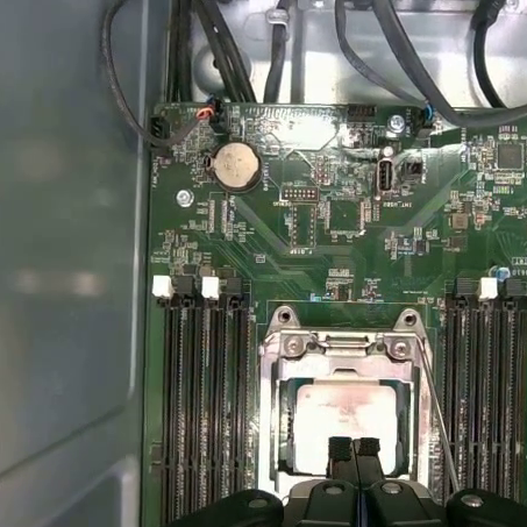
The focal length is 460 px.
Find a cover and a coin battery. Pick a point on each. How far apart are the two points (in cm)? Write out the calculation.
Cover: pixel (342, 343), depth: about 20.0 cm
Coin battery: pixel (237, 168), depth: about 20.2 cm
Difference in the image plane: about 8.9 cm
Depth difference = 20.2 - 20.0 = 0.2 cm
Straight-line distance = sqrt(difference in the image plane^2 + depth difference^2) = sqrt(8.9^2 + 0.2^2) = 8.9 cm
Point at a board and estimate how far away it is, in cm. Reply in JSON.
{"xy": [342, 241], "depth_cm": 20.7}
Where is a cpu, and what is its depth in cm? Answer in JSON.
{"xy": [337, 410], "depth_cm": 19.7}
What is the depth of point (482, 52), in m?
0.21
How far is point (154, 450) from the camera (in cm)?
20.4
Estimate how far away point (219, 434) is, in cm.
20.4
